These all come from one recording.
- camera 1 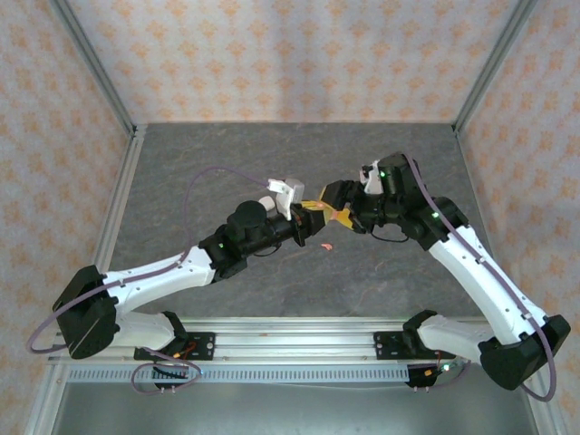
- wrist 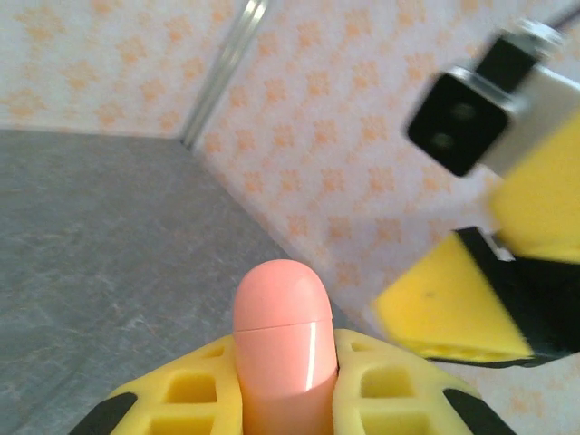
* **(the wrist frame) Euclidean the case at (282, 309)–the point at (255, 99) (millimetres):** 739
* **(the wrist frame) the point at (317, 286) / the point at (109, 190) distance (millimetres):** 560
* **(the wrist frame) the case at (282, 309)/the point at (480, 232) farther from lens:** point at (480, 232)
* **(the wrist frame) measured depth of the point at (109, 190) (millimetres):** 554
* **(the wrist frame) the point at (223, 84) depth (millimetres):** 769
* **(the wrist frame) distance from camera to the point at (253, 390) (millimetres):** 65
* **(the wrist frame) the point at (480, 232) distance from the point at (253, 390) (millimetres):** 143
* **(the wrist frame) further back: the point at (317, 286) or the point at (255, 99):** point at (255, 99)
